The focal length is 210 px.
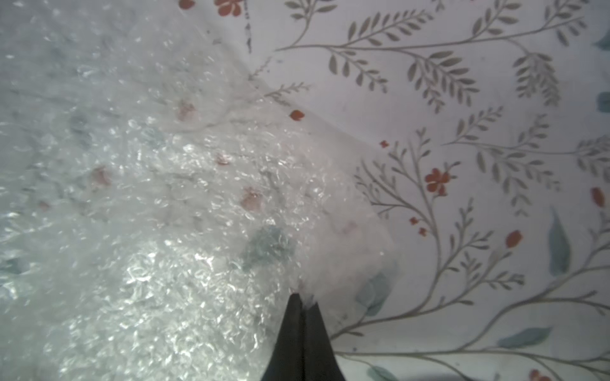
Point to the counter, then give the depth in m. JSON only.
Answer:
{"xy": [462, 98], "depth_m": 0.116}

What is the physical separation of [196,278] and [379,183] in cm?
10.5

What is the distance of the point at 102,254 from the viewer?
0.108 metres

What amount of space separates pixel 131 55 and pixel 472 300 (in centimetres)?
21.7

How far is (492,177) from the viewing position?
0.372ft

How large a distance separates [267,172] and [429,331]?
0.368 feet

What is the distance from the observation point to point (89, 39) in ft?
0.377

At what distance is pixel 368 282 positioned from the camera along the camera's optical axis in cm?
10.9

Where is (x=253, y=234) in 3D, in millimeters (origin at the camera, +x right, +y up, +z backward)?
(-25, -23, -110)

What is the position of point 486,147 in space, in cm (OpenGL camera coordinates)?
(9.9, 1.9, -11.4)

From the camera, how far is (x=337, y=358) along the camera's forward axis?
0.107m

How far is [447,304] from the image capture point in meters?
0.109

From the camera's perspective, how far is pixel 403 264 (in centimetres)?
11.0

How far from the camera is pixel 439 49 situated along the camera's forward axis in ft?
0.384

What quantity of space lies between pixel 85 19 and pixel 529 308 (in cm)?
27.5

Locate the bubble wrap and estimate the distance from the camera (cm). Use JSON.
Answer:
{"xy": [165, 197], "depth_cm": 11.1}
